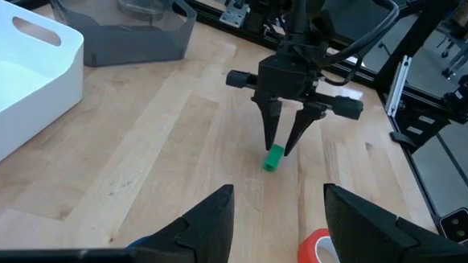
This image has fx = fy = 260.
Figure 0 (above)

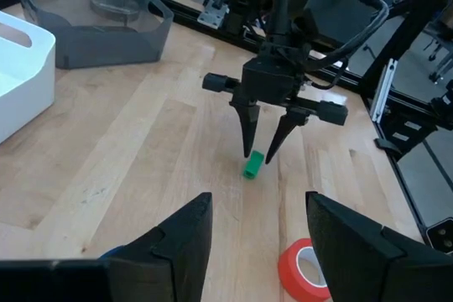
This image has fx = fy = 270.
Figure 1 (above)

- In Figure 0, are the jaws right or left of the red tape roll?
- left
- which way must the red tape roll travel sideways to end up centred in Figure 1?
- left
